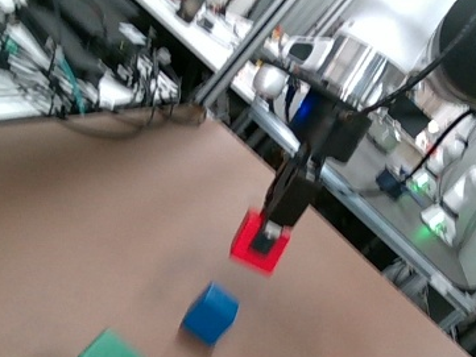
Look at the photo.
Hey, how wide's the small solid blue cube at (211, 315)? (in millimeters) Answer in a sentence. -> The real width of the small solid blue cube at (211, 315) is roughly 66 mm.
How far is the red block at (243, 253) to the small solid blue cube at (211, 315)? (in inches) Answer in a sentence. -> The 3D distance between the red block at (243, 253) and the small solid blue cube at (211, 315) comes to 3.6 in.
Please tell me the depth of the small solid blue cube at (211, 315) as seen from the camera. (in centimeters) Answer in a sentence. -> The small solid blue cube at (211, 315) lies at roughly 64.2 cm from the camera.
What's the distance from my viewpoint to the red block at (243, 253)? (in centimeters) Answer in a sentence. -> From the lens, the red block at (243, 253) is about 62.3 cm away.
